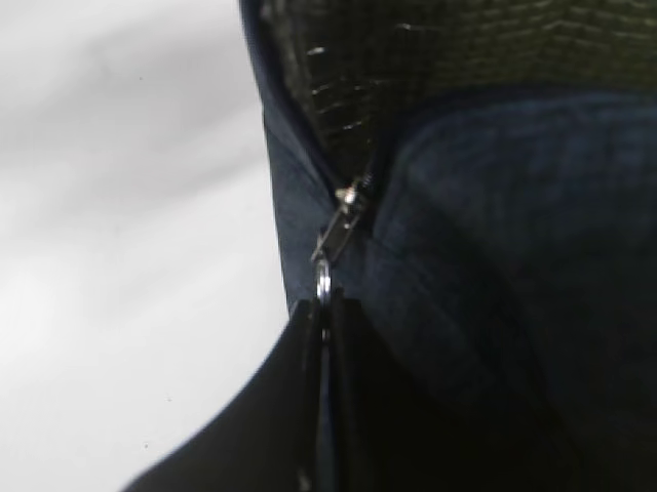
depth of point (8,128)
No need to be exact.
26cm.
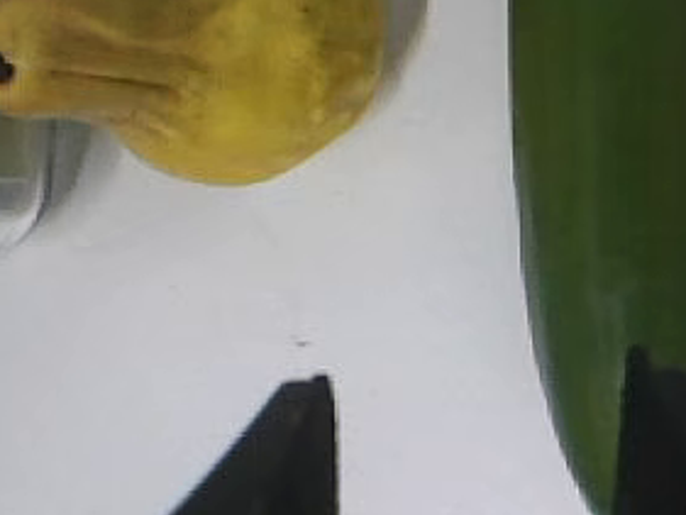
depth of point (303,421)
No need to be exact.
11cm.
